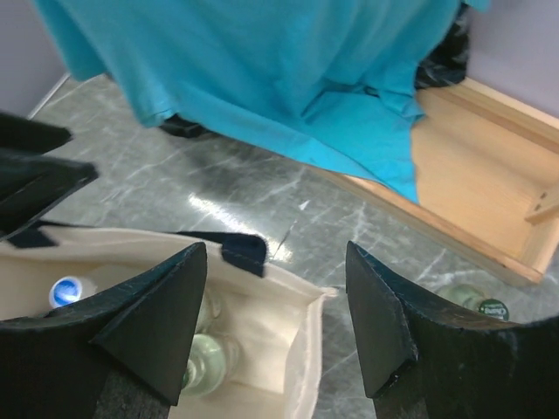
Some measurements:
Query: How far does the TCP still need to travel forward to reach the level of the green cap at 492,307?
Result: 5.3cm
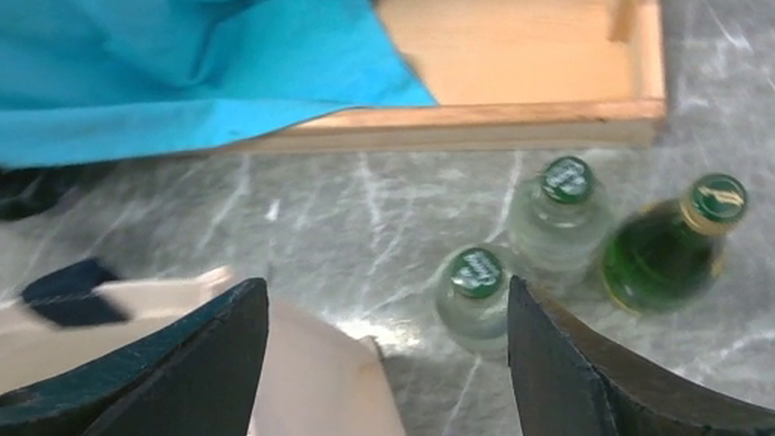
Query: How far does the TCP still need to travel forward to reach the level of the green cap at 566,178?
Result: 13.5cm
